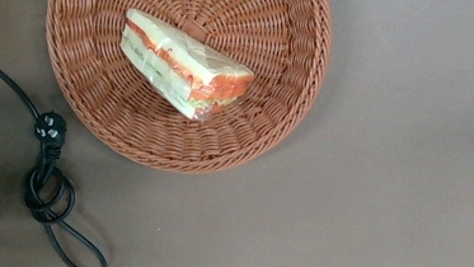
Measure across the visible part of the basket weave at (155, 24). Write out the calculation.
Actual size ≈ 28.9 cm
Opposite edges: (47, 16), (329, 39)
Size in the image = √((329 − 47)² + (39 − 16)²) = 283 px
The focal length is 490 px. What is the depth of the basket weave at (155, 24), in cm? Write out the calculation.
Depth = focal length × actual size / size in the image = 490 × 28.9 / 283 = 50.0 cm
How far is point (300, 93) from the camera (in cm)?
52.2
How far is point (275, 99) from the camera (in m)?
0.552
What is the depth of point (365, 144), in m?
0.593
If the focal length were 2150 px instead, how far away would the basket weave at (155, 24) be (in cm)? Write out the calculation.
Depth = focal length × actual size / size in the image = 2150 × 28.9 / 283 = 219.6 cm
